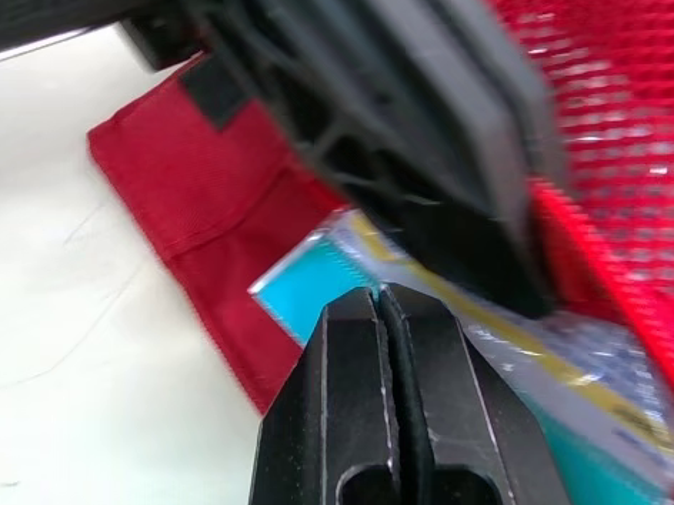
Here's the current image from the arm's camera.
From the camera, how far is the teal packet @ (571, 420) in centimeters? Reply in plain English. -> Somewhere near 8.2 cm.
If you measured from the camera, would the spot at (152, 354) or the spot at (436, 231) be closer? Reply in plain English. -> The spot at (436, 231) sits closer.
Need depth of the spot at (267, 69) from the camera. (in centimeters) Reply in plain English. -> 9.9 cm from the camera.
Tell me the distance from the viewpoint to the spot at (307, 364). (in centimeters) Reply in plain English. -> Maybe 7.0 cm.
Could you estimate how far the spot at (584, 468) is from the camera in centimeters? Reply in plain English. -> I'd say 7.8 cm.
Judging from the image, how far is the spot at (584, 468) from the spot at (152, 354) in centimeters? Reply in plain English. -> Best guess: 8.7 cm.
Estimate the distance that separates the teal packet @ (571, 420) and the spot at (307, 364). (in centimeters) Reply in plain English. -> Looks like 4.2 cm.
